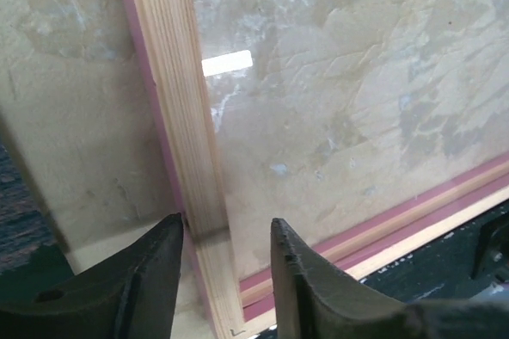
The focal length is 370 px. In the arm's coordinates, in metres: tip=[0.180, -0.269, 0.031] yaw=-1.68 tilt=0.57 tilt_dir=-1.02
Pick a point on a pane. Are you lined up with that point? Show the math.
Pane: pixel (424, 52)
Spot straight below the gripper: (225, 223)
Offset right in the picture ~ 0.113 m
Offset up in the picture ~ 0.055 m
Picture right, in the arm's axes = (cos(yaw), sin(yaw)) = (cos(-1.68), sin(-1.68)) = (-0.109, -0.994)
Picture up, in the arm's axes = (-sin(yaw), cos(yaw)) = (0.994, -0.109)
Move = offset right * picture right + offset up * picture up = 0.113 * (-0.109, -0.994) + 0.055 * (0.994, -0.109) = (0.042, -0.118) m
New position = tip + move = (0.180, -0.269) + (0.042, -0.118) = (0.222, -0.387) m
Length of the move = sqrt(0.042**2 + (-0.118)**2) = 0.125 m
Lined up (within 0.02 m)? 0.125 >= 0.02, so no
